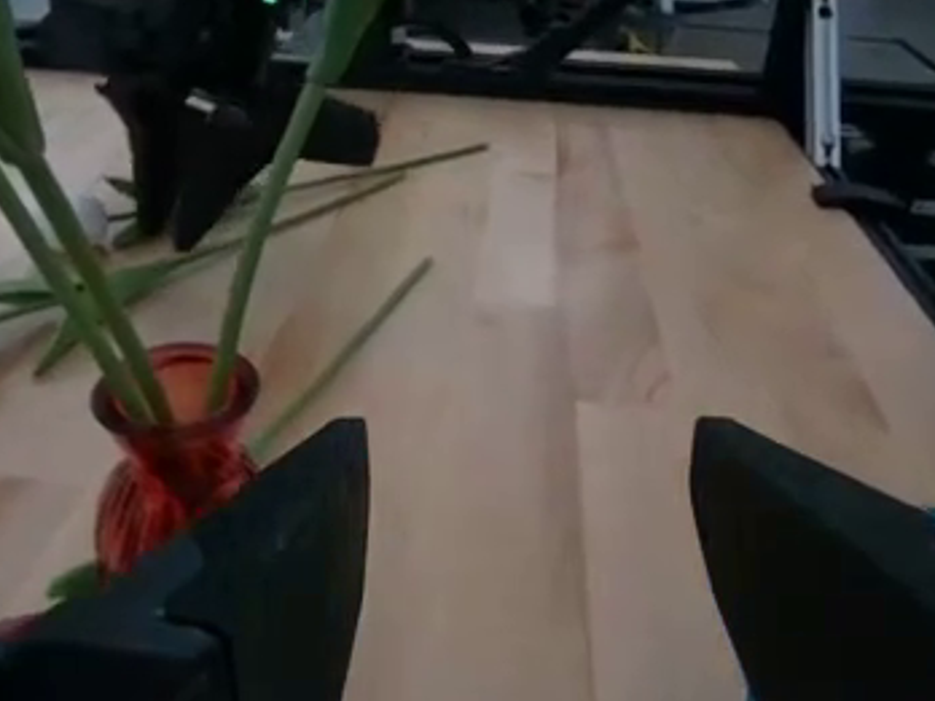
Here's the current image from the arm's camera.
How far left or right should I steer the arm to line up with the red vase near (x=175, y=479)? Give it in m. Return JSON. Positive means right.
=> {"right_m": -0.077}
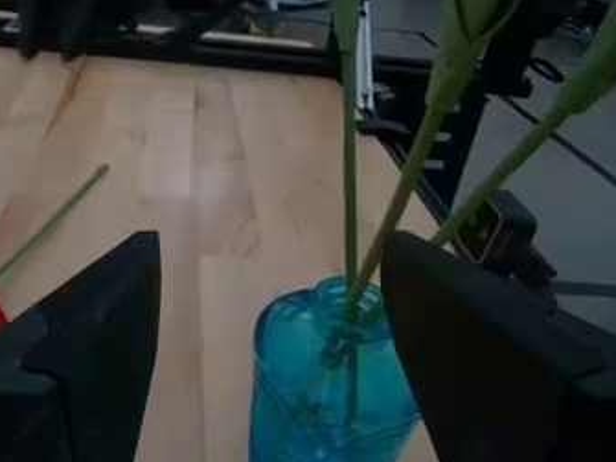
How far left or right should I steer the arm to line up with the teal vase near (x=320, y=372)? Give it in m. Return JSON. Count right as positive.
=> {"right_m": 0.024}
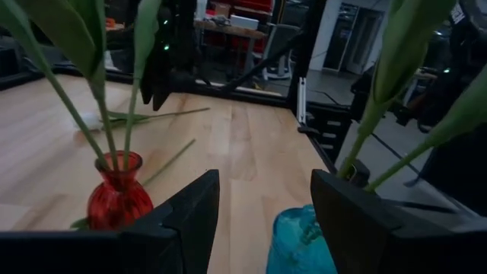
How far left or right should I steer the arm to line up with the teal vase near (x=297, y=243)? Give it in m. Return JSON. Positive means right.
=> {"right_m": 0.032}
